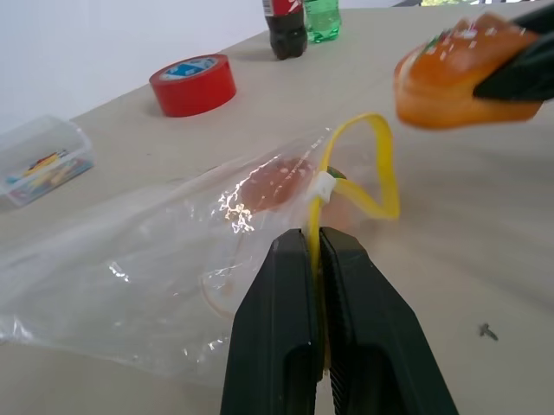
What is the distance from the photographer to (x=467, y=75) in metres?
0.162

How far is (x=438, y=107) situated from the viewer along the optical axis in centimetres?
17.4

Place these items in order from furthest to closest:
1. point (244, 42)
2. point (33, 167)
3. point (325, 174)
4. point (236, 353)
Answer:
point (244, 42) → point (33, 167) → point (325, 174) → point (236, 353)

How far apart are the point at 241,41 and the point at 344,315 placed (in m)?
0.749

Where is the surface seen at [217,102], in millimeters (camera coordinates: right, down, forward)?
(-79, -144, 456)

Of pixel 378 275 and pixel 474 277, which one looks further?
pixel 474 277

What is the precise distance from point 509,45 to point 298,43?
0.434 metres

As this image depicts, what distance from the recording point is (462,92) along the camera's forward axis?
166 mm

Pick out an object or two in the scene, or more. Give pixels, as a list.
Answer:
- clear plastic bag (130, 277)
- yellow seal strip (382, 164)

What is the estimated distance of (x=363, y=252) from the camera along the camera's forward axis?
0.077 metres

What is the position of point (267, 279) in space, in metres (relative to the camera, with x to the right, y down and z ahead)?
(-0.002, 0.015, 0.072)

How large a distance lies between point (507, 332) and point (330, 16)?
0.554 metres

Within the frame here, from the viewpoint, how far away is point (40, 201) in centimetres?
35.4

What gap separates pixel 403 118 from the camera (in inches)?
7.60

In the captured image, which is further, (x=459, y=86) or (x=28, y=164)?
(x=28, y=164)

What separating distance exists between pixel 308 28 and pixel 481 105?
19.44 inches

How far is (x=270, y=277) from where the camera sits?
72mm

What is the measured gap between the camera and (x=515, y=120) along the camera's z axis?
17.7 centimetres
